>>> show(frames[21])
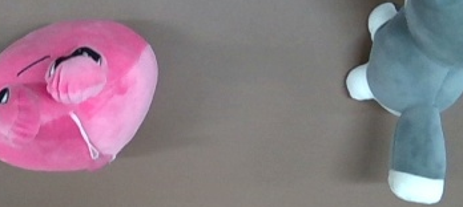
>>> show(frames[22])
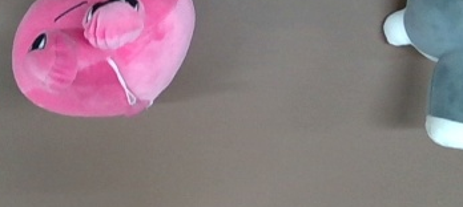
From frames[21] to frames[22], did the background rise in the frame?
Yes.
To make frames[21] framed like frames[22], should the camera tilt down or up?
Down.
